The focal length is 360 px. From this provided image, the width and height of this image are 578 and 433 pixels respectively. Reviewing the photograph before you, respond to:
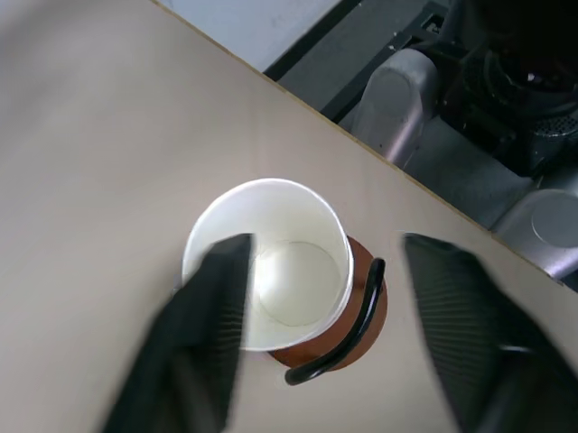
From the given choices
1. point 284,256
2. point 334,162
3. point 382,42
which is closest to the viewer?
point 284,256

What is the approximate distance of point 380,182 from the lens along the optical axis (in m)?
0.276

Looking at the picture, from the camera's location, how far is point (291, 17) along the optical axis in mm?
839

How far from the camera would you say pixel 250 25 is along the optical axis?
0.783 metres

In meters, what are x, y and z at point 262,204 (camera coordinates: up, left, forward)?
(0.008, 0.014, 0.188)

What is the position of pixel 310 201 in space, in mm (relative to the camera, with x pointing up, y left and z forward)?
(8, -10, 176)

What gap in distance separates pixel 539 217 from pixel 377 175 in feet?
0.701

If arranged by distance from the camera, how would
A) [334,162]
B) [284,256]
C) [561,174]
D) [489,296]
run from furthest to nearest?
[561,174]
[334,162]
[284,256]
[489,296]

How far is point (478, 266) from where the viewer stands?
7.6cm

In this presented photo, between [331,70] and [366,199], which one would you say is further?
[331,70]

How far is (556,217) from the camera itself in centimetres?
35.6

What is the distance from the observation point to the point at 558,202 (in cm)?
35.0

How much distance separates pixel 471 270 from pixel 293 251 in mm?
156

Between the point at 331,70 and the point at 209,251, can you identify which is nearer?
the point at 209,251

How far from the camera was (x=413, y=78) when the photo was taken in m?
0.378

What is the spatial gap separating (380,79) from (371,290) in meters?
0.304

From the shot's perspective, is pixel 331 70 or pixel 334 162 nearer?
pixel 334 162

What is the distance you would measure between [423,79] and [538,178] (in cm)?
16.6

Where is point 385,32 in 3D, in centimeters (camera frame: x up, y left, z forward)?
(47.8, -24.5, 90.3)

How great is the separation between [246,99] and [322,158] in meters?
0.093

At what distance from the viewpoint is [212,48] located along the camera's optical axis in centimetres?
34.3

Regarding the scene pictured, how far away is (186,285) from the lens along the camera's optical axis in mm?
77

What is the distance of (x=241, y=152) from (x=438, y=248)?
0.243 metres
